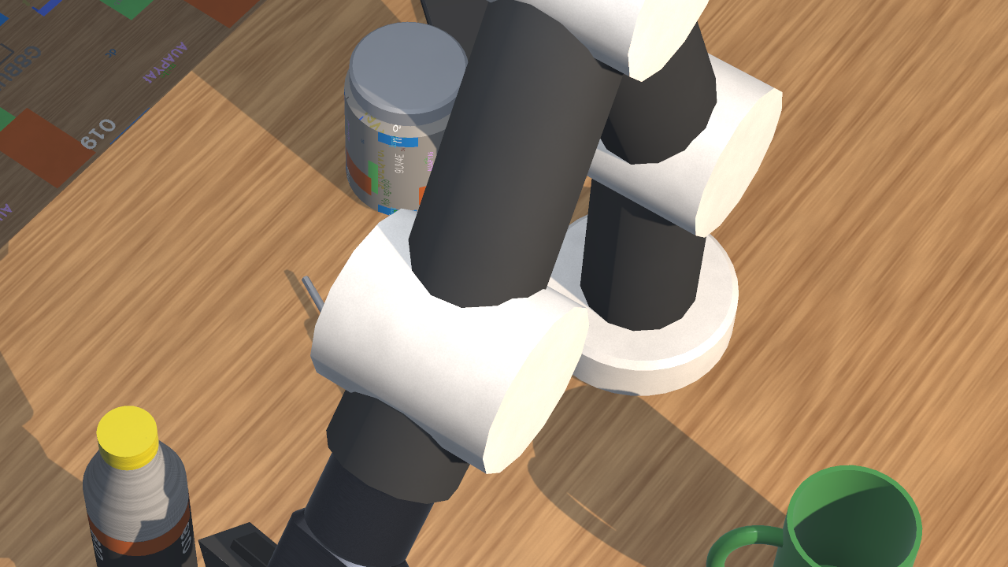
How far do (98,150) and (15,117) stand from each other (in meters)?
0.093

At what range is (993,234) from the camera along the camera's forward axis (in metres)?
1.583

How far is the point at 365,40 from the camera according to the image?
1.516m

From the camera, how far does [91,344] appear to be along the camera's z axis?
1512 millimetres

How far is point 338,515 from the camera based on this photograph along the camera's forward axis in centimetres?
122.8

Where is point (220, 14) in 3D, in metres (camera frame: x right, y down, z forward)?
(-0.288, -0.274, 2.627)

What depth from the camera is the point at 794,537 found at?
4.372ft

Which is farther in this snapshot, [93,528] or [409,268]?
[93,528]

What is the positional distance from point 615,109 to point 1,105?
4.593 feet

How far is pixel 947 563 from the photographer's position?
57.08 inches

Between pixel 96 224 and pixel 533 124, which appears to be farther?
pixel 96 224

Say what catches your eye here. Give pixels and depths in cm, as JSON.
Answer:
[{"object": "bottle", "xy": [137, 496], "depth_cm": 130.6}]

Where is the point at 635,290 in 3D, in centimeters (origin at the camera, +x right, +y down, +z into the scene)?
(7.4, 0.4, 145.7)

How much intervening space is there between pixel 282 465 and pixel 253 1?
48.80 inches

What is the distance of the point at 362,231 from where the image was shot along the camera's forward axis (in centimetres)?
156.6

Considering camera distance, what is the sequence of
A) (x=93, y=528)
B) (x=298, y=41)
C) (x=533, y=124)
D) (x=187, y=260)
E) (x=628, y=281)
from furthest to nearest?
(x=298, y=41)
(x=187, y=260)
(x=628, y=281)
(x=93, y=528)
(x=533, y=124)

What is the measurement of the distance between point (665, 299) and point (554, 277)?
7.6cm

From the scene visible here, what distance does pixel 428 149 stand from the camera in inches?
59.59
